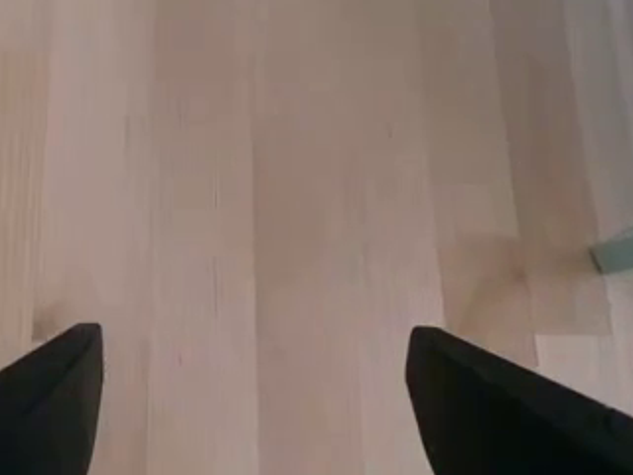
Give me the depth of point (x=180, y=30).
A: 11.8 inches B: 1.6 inches C: 6.0 inches D: 3.1 inches
A
What is the depth value of point (x=148, y=426)?
A: 9.7 inches B: 5.1 inches
A
Taking point (x=50, y=182) as the closer one, how much farther is point (x=300, y=135)?
A: 2.1 inches B: 1.0 inches
A
How far is point (x=211, y=178) from me, looking through this camera?
A: 6.6 inches B: 11.2 inches
B
distance from camera to point (x=365, y=304)?
A: 7.2 inches B: 11.7 inches C: 19.1 inches
B
Along the viewing direction, how far away is point (x=215, y=66)?
A: 21.8 inches B: 11.8 inches C: 40.3 inches
B
